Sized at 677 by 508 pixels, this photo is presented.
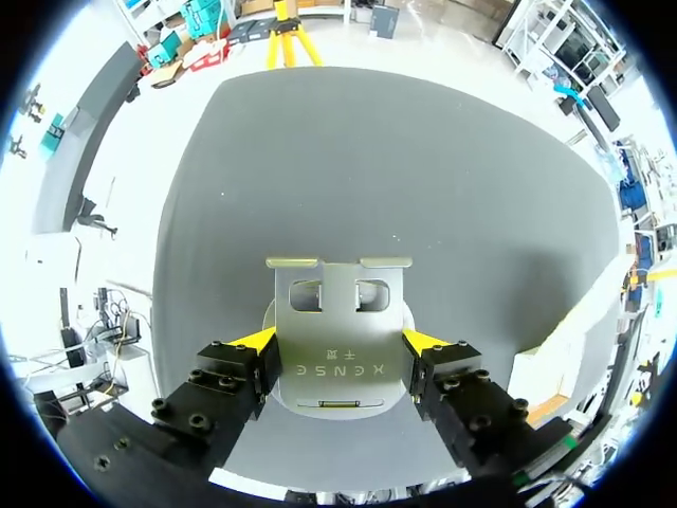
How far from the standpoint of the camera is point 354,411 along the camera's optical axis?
0.10 m

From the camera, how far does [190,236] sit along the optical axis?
240 mm

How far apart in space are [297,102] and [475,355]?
0.35m

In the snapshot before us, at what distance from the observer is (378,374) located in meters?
0.10

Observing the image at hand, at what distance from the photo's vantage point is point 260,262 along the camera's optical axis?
0.24 metres

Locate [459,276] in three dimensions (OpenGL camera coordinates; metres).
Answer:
(0.143, -0.034, -0.241)

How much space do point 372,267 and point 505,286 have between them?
0.26m

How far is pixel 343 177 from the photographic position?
10.04 inches

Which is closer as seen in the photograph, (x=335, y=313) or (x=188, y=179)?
(x=335, y=313)

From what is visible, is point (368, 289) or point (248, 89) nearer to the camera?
point (368, 289)

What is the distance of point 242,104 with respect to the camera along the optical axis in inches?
10.68

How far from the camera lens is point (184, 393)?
0.05 meters

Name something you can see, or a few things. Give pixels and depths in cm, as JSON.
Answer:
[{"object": "stand", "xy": [340, 318], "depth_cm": 9.6}]

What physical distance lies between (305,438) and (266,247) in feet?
0.82

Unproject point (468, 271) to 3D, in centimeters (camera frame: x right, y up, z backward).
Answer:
(15.7, -2.8, -24.2)

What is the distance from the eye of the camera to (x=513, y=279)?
0.791ft

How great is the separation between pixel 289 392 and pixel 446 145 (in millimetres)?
329

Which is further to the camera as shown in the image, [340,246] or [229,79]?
[229,79]
